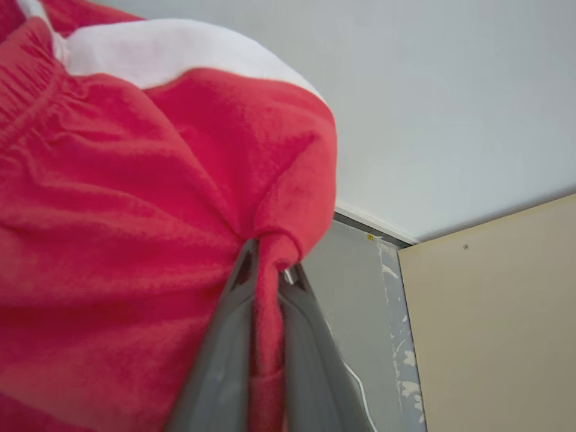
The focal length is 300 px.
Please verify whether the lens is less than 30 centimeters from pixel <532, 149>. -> no
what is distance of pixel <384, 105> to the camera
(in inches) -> 18.9 inches
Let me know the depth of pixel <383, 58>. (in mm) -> 416 millimeters
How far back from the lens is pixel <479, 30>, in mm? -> 387 millimeters
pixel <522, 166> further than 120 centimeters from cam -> no
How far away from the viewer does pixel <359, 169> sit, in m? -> 0.599 meters
